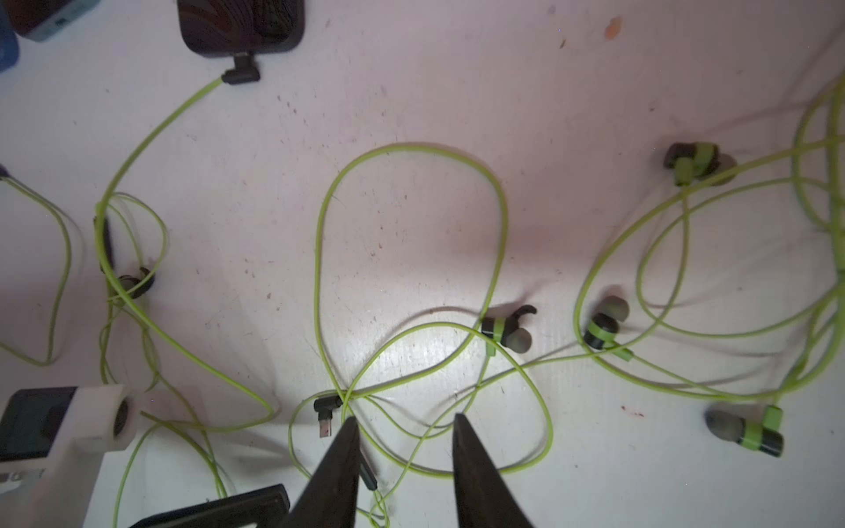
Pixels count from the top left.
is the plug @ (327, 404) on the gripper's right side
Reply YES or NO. NO.
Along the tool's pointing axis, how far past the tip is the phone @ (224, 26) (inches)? Approximately 5.2 in.
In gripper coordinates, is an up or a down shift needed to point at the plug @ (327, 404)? Down.
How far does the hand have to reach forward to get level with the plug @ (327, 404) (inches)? Approximately 2.7 in.
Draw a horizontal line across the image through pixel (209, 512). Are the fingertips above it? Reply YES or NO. YES.
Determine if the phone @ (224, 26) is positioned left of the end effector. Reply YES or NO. YES.
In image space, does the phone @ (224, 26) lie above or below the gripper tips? Above.
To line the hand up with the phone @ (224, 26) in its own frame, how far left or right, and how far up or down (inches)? 3.9 in to the left; 4.8 in up.
